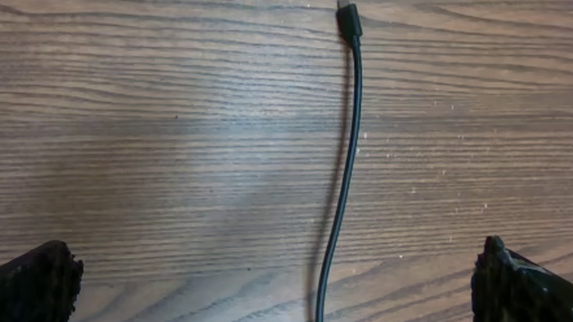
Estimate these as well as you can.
To bring the tool in line with the charger at (358, 76), nudge it right.
